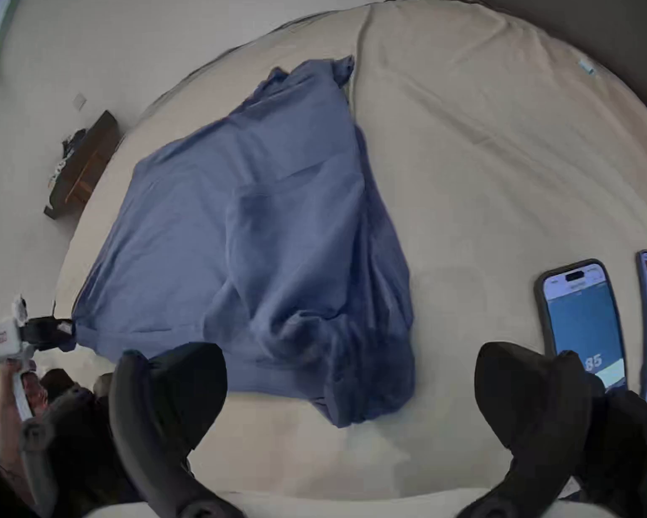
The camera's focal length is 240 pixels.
pixel (193, 126) depth value (inches) = 19
sensor-to-pixel (410, 274) distance (inches) = 7
pixel (199, 95) vs pixel (276, 421) nearer camera = pixel (276, 421)
farther of pixel (237, 59) and pixel (219, 100) = pixel (237, 59)
